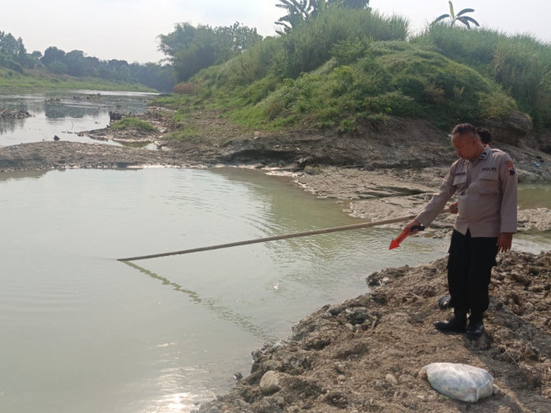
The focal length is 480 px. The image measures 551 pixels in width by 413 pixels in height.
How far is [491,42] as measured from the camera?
18980 millimetres

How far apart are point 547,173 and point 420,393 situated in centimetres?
1178

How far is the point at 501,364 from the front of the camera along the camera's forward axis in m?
3.07

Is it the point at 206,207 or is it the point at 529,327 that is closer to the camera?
the point at 529,327

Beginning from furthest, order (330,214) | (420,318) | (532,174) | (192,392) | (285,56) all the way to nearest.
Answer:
1. (285,56)
2. (532,174)
3. (330,214)
4. (420,318)
5. (192,392)

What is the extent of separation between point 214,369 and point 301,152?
28.5ft

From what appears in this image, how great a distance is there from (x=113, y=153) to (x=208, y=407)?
9897mm

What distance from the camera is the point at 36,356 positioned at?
11.9 feet

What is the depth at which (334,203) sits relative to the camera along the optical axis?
874 centimetres

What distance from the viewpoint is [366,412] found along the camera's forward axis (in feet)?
8.53

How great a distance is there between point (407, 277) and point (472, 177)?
1.80m

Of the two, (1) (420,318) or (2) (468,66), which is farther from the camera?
(2) (468,66)

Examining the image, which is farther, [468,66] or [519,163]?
[468,66]

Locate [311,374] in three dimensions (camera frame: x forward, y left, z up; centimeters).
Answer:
(304, -23, -107)

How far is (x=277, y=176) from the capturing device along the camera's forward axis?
36.1ft

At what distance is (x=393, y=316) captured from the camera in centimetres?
388

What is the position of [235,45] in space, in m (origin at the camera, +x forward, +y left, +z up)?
(48.95, 4.06, 16.48)

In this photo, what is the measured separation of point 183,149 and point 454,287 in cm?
1064

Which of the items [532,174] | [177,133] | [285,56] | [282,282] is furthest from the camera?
[285,56]

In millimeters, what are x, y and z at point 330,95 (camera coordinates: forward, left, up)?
(13602, -1582, 3174)

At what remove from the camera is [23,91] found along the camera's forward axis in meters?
45.4

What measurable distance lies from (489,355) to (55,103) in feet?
109

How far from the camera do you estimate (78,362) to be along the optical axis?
11.7ft
